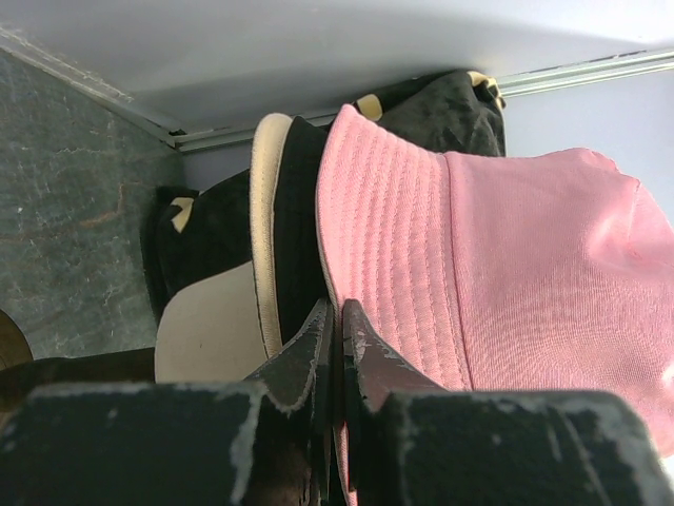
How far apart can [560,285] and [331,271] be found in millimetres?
100

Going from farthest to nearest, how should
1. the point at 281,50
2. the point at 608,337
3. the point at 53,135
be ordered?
the point at 281,50
the point at 53,135
the point at 608,337

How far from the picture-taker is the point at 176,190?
655 mm

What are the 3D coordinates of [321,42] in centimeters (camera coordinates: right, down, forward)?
(-2.7, -26.0, 50.8)

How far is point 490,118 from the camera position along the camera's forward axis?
2.029 feet

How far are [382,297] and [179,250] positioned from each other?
45.9 centimetres

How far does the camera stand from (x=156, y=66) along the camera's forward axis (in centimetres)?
50.2

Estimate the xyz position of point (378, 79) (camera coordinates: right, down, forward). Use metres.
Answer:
(0.055, -0.271, 0.645)

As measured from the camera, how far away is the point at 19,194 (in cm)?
39.0

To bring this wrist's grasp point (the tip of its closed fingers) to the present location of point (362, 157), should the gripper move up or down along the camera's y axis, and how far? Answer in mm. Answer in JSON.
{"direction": "up", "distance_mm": 62}

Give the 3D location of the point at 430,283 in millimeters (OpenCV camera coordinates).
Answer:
(37, 13, 176)

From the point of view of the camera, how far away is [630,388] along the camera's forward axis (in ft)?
0.519

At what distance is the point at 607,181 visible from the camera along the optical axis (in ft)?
0.641

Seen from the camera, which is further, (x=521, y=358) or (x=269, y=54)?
(x=269, y=54)

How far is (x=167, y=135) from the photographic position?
719mm

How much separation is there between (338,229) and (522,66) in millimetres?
677

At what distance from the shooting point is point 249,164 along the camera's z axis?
0.772 m

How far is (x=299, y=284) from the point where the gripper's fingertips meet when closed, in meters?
0.016

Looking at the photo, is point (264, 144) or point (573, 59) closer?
point (264, 144)

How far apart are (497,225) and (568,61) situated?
0.670 meters

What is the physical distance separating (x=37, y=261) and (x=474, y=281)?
42.0 cm

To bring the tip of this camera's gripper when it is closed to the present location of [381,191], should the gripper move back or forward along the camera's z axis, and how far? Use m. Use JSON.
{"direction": "forward", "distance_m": 0.038}

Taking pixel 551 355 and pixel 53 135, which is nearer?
pixel 551 355

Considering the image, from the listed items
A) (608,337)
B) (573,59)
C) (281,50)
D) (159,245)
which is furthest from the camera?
(573,59)

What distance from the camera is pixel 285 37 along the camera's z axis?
0.481 m

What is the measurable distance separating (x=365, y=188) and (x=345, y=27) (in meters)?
0.383

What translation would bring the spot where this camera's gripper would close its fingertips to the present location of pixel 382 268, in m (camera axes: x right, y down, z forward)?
(0.019, -0.012, 0.024)
